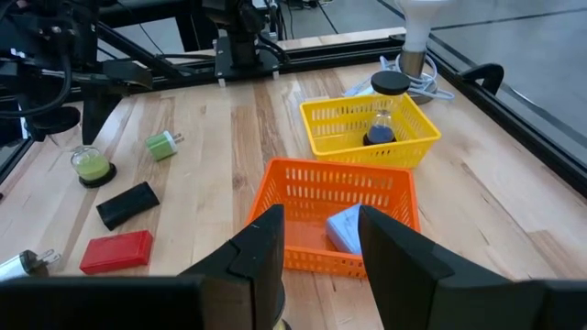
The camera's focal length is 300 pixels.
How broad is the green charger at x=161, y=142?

3 centimeters

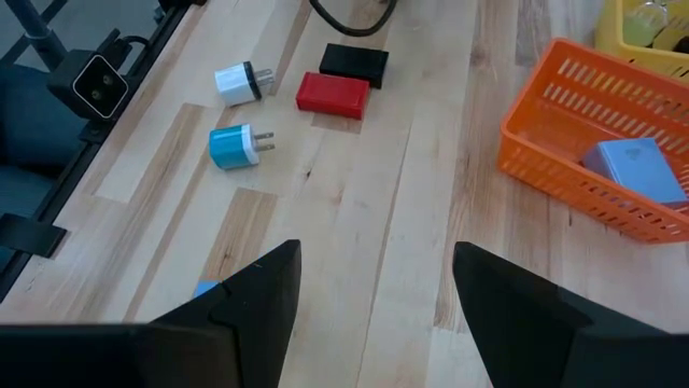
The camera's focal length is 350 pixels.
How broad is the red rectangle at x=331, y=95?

4 centimeters

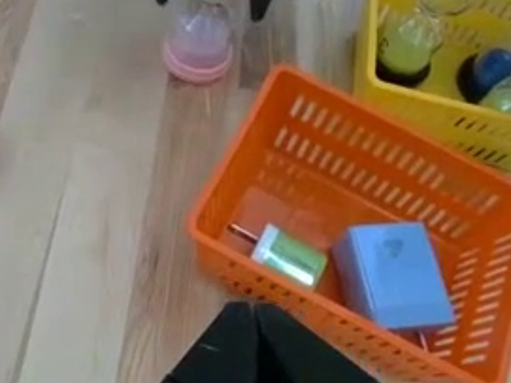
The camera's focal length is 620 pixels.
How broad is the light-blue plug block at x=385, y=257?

5 centimeters

